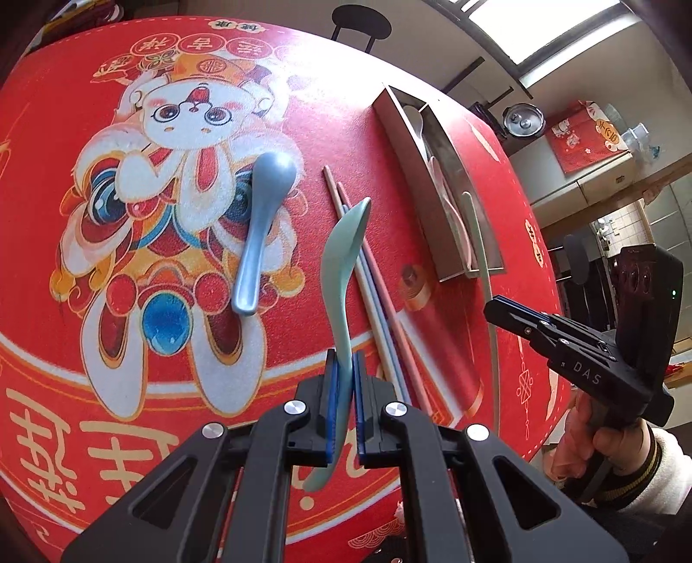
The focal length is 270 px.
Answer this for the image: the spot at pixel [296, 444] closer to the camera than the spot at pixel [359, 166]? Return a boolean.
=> true
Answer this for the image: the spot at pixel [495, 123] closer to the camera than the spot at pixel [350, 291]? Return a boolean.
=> false
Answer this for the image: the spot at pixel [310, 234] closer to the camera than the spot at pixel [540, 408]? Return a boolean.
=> true
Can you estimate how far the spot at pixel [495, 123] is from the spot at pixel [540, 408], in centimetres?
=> 145.8 centimetres
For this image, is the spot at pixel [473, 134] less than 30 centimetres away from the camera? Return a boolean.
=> false
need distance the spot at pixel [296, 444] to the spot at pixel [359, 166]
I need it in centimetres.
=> 26.1 centimetres
